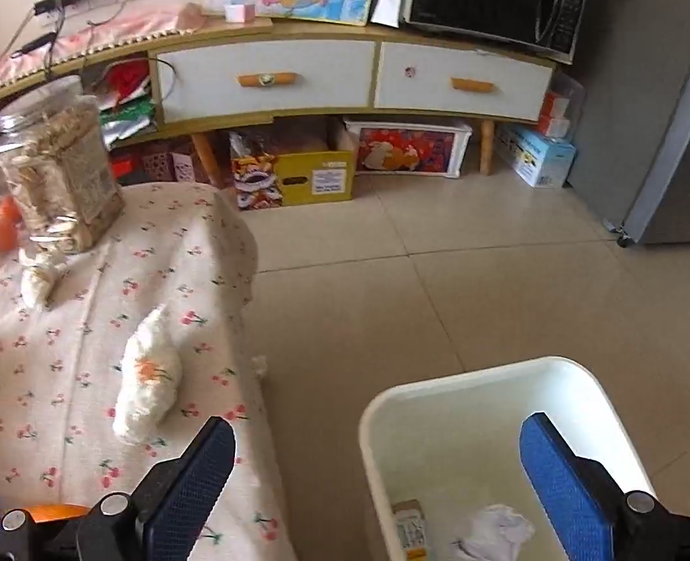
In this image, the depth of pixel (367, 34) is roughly 757 millimeters.
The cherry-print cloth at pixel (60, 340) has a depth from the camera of 245 millimeters.
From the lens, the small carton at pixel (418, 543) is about 377 millimeters away.
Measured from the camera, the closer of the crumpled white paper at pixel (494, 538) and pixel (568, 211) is the crumpled white paper at pixel (494, 538).
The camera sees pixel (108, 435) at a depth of 200 millimeters.
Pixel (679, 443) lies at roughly 502 millimeters from the camera.
